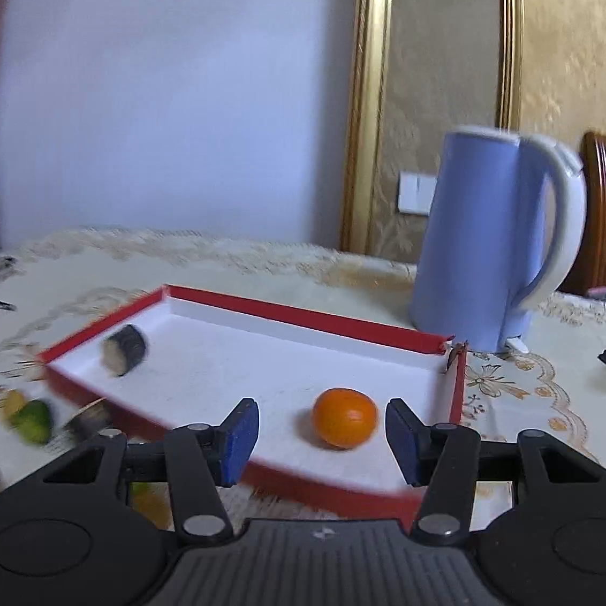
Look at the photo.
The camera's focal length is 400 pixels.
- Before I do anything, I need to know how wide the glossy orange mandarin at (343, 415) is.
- 4.3 cm
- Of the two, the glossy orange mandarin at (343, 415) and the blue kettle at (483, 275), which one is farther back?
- the blue kettle
